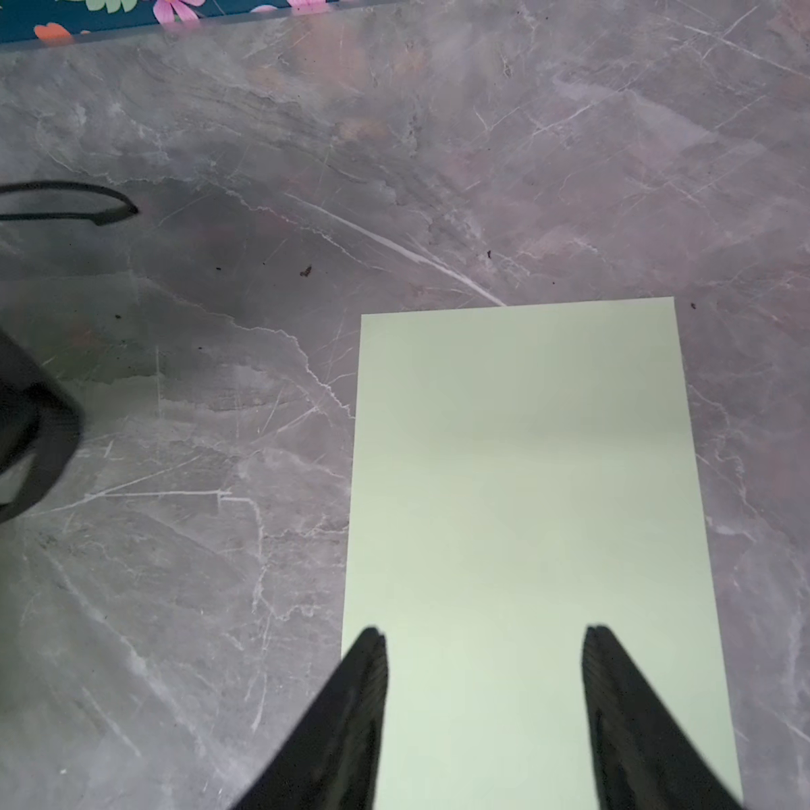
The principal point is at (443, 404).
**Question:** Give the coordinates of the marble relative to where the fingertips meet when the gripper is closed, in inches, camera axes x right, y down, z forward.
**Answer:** (-0.4, -8.7, 9.7)

